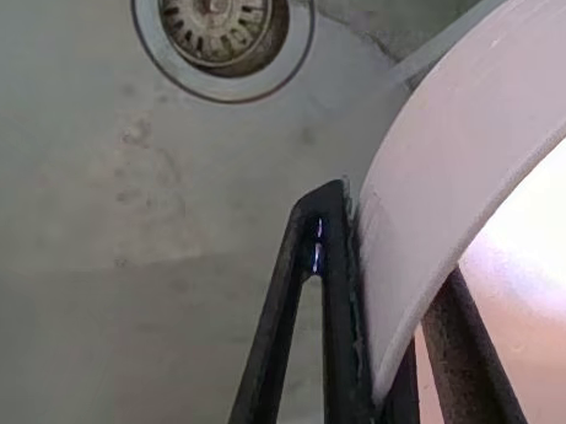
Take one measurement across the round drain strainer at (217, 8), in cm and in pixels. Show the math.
True size ≈ 11.7 cm
Edge pixels: (133, 8), (311, 8)
Apparent size = 311 - 133 = 178 px
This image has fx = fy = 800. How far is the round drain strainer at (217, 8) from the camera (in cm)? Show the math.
Depth = focal length · true size / apparent size = 800 · 11.7 / 178 = 52.6 cm
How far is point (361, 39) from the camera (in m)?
0.54
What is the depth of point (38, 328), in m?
0.46
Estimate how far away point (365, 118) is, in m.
0.54
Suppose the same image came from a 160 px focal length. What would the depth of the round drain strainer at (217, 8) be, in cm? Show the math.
Depth = focal length · true size / apparent size = 160 · 11.7 / 178 = 10.5 cm
